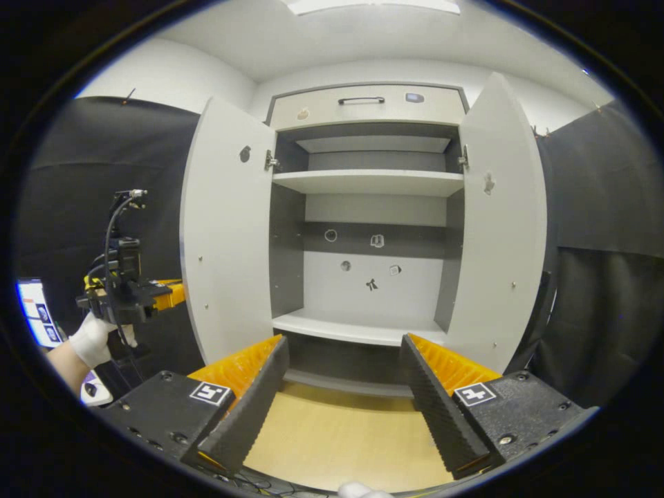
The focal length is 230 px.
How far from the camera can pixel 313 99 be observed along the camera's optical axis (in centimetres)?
41.3

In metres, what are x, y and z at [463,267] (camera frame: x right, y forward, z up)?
(0.247, 0.363, -0.038)

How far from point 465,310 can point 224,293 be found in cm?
41.1

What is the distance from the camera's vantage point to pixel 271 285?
1.706ft

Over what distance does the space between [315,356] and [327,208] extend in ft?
1.70

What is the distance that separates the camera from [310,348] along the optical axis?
56.7 centimetres

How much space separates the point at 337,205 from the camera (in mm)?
701

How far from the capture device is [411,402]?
48.8 centimetres

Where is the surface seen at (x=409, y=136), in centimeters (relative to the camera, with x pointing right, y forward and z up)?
(18.6, 45.8, 31.7)

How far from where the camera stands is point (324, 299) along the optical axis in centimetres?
74.7

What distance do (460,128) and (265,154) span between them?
40.7 centimetres

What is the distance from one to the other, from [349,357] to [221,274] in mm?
456

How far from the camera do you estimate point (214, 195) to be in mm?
289

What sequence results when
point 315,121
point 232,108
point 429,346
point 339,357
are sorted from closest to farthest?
point 429,346 → point 232,108 → point 315,121 → point 339,357

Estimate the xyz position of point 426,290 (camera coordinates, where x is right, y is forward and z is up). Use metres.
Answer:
(0.303, 0.655, -0.152)

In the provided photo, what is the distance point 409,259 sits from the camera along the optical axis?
661 millimetres

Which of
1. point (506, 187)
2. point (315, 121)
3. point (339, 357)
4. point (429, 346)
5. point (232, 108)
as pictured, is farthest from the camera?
point (339, 357)

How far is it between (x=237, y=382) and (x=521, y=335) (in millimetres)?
240

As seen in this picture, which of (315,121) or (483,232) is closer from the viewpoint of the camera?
(483,232)

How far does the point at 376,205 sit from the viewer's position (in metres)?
0.67

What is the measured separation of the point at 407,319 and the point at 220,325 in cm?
58.3

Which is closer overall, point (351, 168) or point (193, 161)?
point (193, 161)

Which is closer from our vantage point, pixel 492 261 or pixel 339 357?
pixel 492 261
